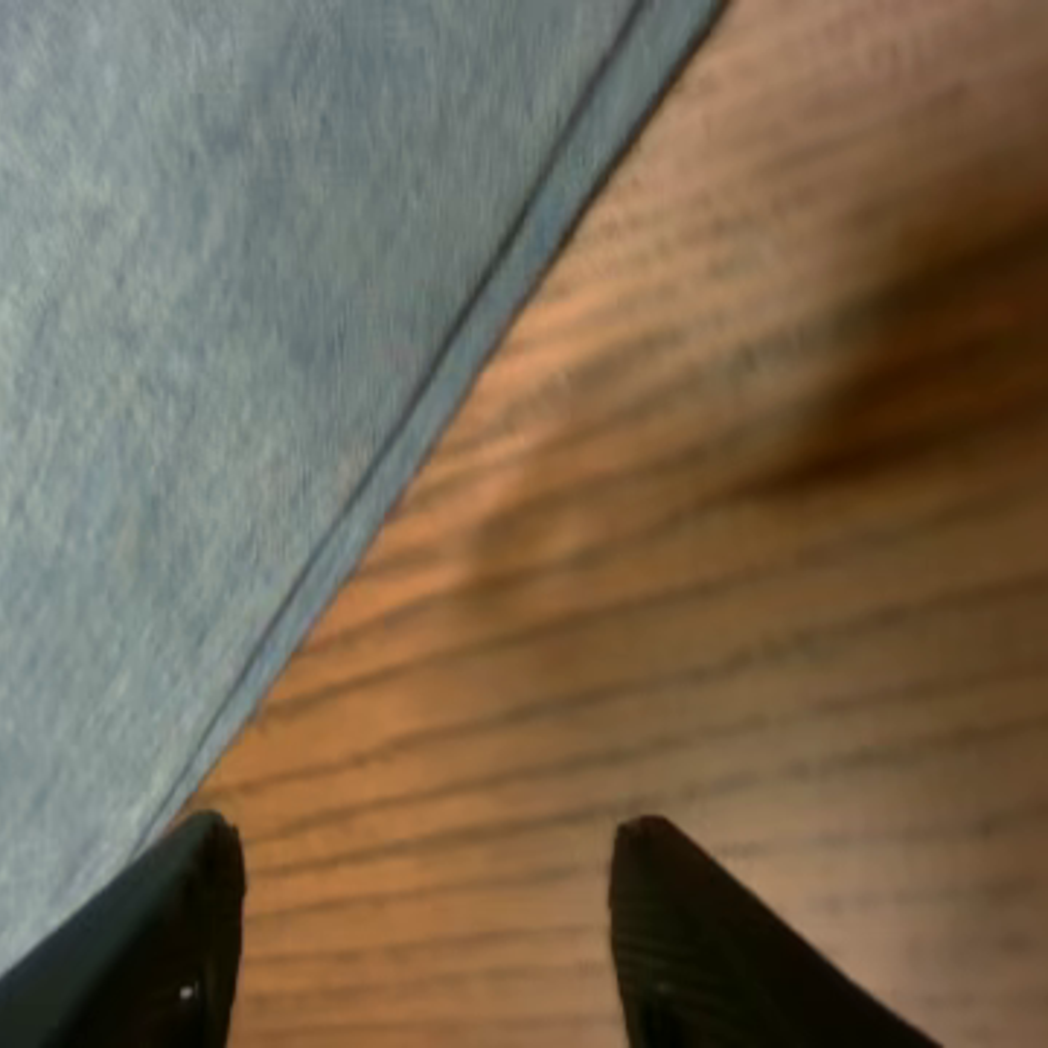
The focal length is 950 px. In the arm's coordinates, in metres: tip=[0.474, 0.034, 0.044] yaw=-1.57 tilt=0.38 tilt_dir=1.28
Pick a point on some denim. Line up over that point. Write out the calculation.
Denim: pixel (33, 286)
Spot straight below the gripper: (546, 655)
Offset right in the image: about -0.090 m
Offset up in the image: about 0.051 m
Image right, in the arm's axes = (cos(yaw), sin(yaw)) = (cos(-1.57), sin(-1.57)) = (0.001, -1.000)
Image up, in the arm's axes = (-sin(yaw), cos(yaw)) = (1.000, 0.001)
Move = offset right * image right + offset up * image up = -0.090 * (0.001, -1.000) + 0.051 * (1.000, 0.001) = (0.051, 0.090) m
New position = tip + move = (0.474, 0.034) + (0.051, 0.090) = (0.525, 0.124) m
Length of the move = sqrt(0.051^2 + 0.090^2) = 0.103 m
Lined up before moving (within 0.02 m)? 0.103 >= 0.02, so no
